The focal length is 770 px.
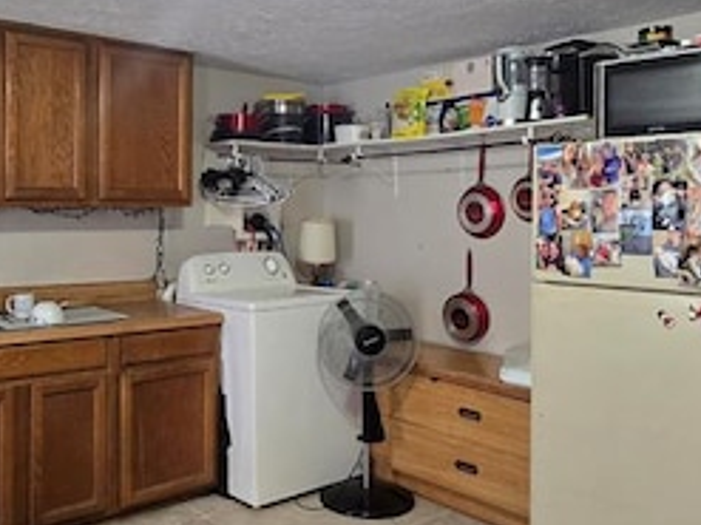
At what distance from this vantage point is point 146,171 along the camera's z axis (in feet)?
10.9

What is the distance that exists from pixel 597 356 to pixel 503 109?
3.57ft

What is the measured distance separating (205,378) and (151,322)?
376 mm

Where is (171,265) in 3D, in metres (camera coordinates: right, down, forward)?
(-0.90, 0.01, 3.72)

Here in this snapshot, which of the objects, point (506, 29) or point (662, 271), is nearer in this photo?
point (662, 271)

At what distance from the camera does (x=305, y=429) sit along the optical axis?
336 cm

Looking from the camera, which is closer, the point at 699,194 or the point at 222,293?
the point at 699,194

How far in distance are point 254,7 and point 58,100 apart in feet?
3.09

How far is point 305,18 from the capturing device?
112 inches

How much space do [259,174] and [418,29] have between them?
1.30m

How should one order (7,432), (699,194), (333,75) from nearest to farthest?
(699,194), (7,432), (333,75)

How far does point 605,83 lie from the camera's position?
2.63m

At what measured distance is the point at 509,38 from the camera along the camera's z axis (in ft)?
10.7

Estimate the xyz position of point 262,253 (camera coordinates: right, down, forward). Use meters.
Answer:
(-0.44, -0.04, 3.74)

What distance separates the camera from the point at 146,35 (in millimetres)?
3047

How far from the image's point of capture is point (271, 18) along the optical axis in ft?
9.25

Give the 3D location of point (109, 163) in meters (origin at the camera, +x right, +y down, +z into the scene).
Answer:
(-1.04, -0.43, 3.18)

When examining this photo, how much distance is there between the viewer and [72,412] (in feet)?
9.32

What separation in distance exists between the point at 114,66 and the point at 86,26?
0.89ft

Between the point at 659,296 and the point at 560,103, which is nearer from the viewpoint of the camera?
the point at 659,296

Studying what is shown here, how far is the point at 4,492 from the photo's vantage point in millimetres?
2675

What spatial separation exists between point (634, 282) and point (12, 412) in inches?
83.7

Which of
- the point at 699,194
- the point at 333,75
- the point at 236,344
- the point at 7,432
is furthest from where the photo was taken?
the point at 333,75
